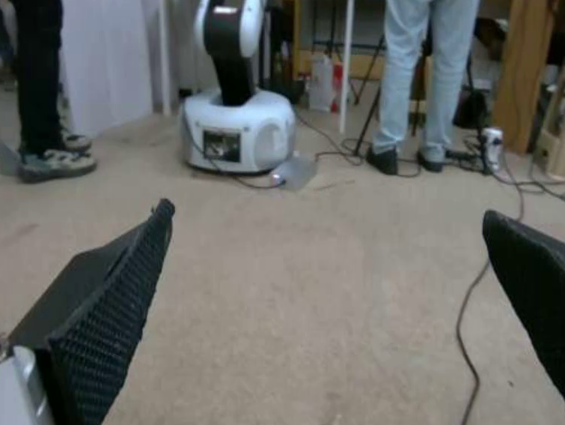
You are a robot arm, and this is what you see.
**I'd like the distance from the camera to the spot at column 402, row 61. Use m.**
about 1.63 metres

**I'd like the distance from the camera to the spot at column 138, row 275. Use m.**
about 0.10 metres

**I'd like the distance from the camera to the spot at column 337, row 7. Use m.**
about 3.98 metres

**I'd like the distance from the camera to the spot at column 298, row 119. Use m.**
about 2.54 metres

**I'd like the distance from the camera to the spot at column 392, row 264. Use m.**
about 1.09 metres

